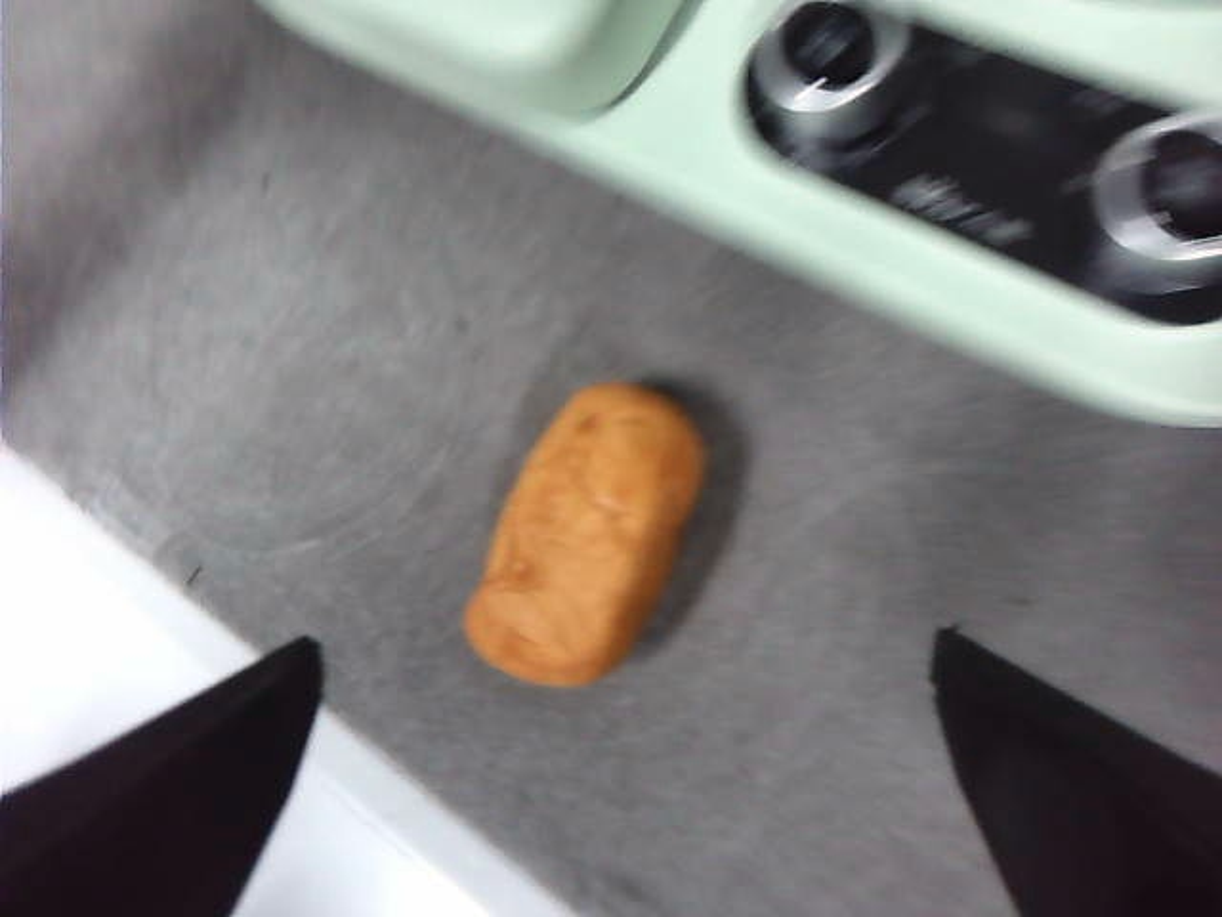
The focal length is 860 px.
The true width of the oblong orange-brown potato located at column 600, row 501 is 5 centimeters.
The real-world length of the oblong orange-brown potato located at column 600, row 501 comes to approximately 9 centimeters.
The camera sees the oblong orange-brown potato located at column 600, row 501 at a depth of 24 centimeters.
